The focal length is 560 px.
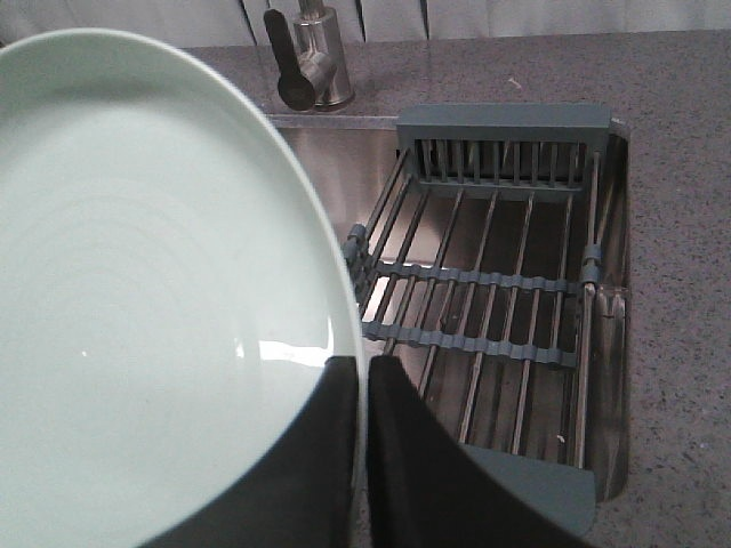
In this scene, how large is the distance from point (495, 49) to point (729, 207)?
32.3 cm

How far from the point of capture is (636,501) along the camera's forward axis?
0.264 m

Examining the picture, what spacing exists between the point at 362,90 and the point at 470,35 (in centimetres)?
15.3

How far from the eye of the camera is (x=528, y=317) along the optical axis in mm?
449

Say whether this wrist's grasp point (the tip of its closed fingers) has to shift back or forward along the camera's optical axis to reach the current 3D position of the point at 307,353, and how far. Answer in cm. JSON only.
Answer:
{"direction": "forward", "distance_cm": 2.3}

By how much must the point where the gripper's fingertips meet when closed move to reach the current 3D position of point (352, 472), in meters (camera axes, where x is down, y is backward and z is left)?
(0.004, 0.033, 0.002)

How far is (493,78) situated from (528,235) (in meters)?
0.178

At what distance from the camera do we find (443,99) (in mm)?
571

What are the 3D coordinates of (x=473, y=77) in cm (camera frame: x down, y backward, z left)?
(-18.5, -59.2, -11.4)

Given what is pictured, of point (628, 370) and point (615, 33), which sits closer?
point (628, 370)

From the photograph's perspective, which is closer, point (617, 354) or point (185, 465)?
point (185, 465)

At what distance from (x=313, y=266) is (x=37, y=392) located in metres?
0.085

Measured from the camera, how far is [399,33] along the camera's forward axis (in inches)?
27.06

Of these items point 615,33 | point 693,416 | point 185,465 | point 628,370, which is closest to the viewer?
point 185,465

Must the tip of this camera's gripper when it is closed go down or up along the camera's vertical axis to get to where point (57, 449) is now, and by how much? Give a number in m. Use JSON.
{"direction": "down", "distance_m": 0.022}

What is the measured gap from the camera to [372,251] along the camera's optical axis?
52.5 cm

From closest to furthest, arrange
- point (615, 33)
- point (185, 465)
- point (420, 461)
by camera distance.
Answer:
point (420, 461) < point (185, 465) < point (615, 33)

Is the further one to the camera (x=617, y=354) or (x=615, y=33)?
(x=615, y=33)

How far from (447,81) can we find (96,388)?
51.8 cm

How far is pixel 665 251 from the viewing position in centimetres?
37.2

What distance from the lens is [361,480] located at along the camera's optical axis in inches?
4.36

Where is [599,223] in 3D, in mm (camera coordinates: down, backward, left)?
(-25, -450, -186)

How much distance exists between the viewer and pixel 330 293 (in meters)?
0.142

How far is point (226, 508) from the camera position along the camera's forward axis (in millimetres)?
65

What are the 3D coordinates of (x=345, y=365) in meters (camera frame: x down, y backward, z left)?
(0.022, -0.110, 0.003)

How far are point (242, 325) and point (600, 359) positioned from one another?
0.273 metres

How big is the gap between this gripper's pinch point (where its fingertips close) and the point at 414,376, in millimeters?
318
